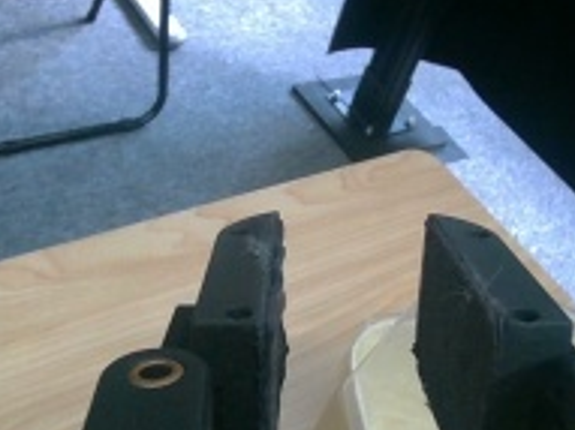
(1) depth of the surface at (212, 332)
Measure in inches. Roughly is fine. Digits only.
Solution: 3
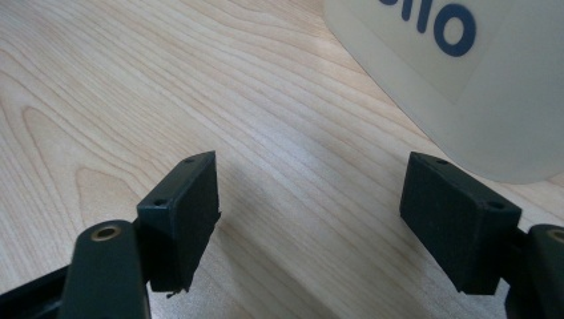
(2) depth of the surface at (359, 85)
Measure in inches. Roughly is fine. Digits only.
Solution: 5
